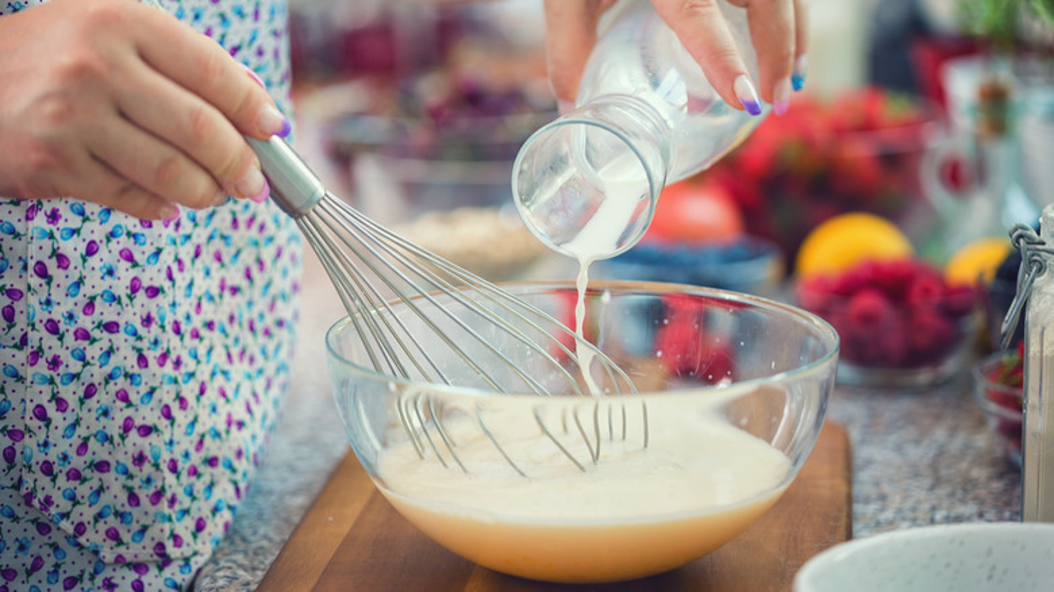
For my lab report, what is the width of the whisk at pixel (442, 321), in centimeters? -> That'd be about 7.0 cm.
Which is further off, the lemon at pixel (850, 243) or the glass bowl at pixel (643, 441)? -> It would be the lemon.
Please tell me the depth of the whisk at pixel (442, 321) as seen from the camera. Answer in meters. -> Close to 0.735 m.
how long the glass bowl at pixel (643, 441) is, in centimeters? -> About 18.5 cm, I think.
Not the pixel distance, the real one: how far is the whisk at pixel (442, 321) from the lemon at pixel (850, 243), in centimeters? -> My estimate is 43.7 cm.
